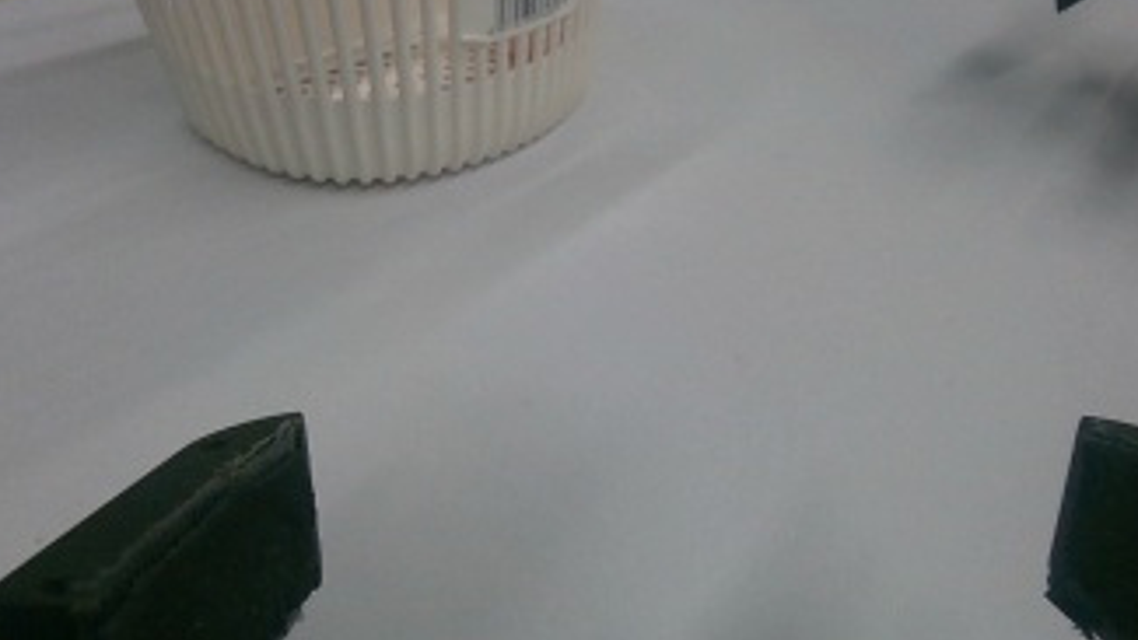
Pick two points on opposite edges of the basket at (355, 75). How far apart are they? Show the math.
True size ≈ 13.2 cm
Opposite edges: (173, 76), (586, 76)
Size in the image = 586 − 173 = 413 px
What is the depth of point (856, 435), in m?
0.197
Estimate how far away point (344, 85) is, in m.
0.212
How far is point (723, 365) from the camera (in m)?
0.209
